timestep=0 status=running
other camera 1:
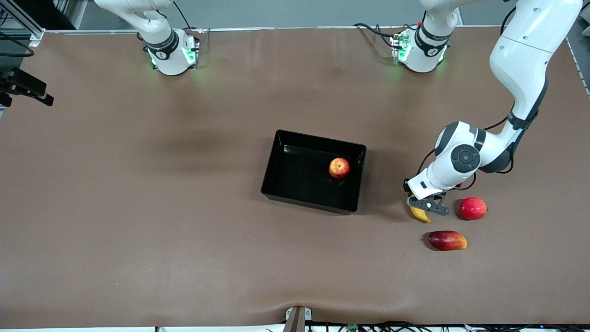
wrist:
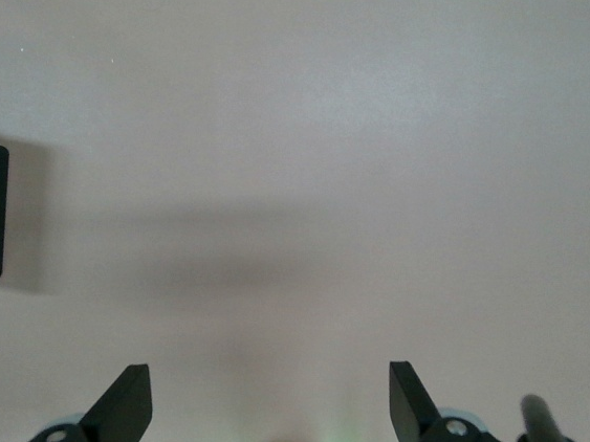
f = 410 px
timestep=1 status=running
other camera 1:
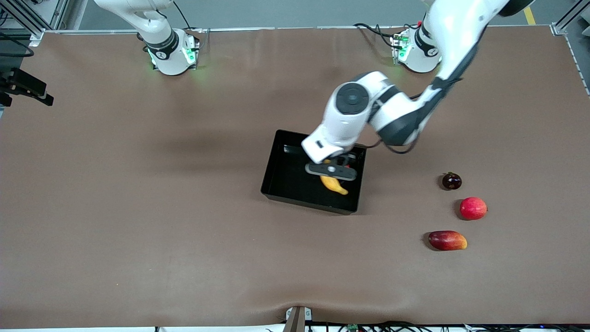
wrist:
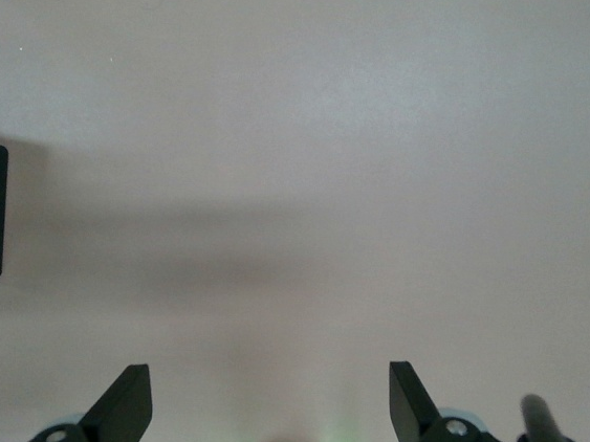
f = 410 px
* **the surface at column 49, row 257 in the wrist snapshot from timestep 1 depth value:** 67.4 cm
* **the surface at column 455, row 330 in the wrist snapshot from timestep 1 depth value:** 66.9 cm
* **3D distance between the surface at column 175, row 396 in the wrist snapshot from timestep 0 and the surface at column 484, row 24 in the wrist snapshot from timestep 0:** 78.0 cm
